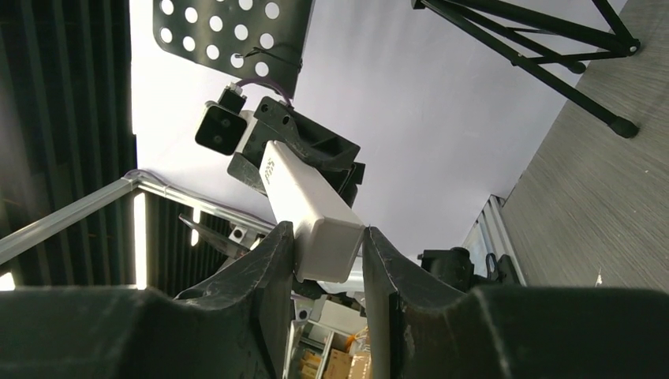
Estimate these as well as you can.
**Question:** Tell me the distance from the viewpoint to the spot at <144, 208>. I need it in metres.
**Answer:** Roughly 3.10 m

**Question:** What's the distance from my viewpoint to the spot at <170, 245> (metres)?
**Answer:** Roughly 3.63 m

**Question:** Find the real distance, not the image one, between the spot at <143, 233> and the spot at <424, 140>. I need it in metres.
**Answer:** Roughly 3.18 m

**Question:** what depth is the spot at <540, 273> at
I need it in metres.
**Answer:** Roughly 0.49 m

